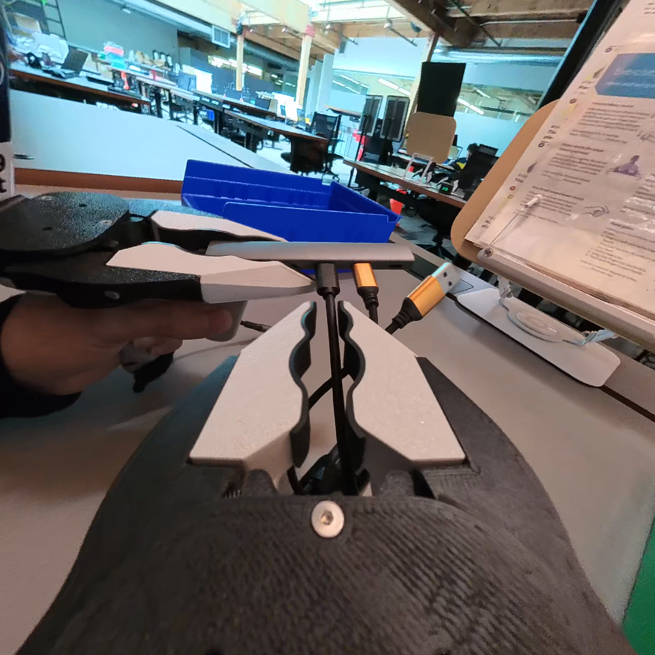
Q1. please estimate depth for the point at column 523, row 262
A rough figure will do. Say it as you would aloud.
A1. Thirty-five centimetres

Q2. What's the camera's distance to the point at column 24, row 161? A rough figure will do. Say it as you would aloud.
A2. Forty-eight centimetres

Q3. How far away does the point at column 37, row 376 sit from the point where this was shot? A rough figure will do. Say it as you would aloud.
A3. Fifteen centimetres

